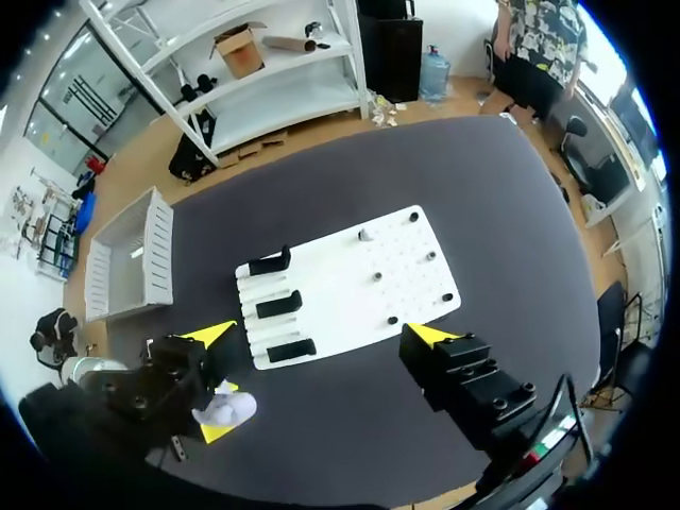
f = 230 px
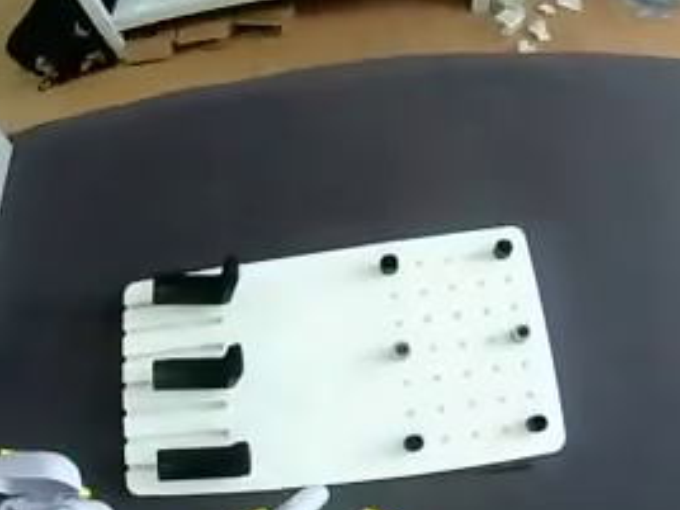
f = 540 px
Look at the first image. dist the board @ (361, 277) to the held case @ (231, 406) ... 22.2 cm
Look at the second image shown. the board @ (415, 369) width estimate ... 15.9 cm
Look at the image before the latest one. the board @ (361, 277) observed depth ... 29.5 cm
